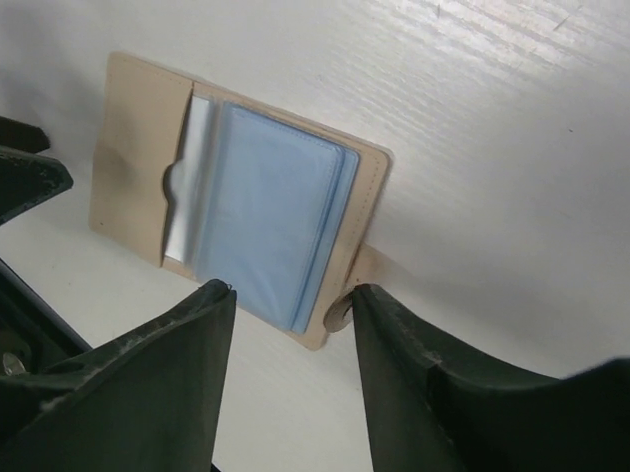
1. Determine whether the small tan card holder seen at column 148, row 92 is within 12 inches of the end-effector fingertips. Yes or no?
yes
